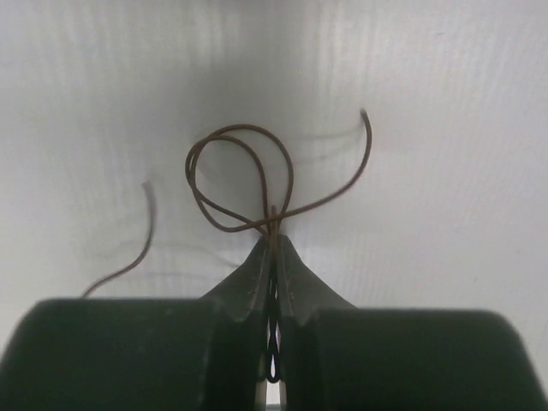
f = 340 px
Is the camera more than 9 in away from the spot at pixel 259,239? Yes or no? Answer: no
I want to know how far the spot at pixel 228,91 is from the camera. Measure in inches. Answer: 5 in from the camera.
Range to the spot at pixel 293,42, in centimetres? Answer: That's 11 cm.
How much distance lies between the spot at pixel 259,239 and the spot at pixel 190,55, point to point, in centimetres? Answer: It's about 8 cm.
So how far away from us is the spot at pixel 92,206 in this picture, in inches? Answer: Roughly 6 in.
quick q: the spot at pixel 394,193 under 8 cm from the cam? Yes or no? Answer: no
